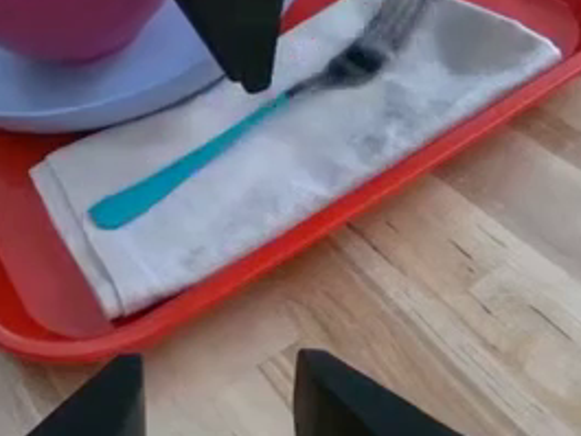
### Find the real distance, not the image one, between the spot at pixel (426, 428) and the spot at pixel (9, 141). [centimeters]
36.9cm

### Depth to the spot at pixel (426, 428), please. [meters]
0.078m

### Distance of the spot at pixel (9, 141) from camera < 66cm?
yes

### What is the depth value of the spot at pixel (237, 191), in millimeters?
333mm

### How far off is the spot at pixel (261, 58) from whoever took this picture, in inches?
12.6in

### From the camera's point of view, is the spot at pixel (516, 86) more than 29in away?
no

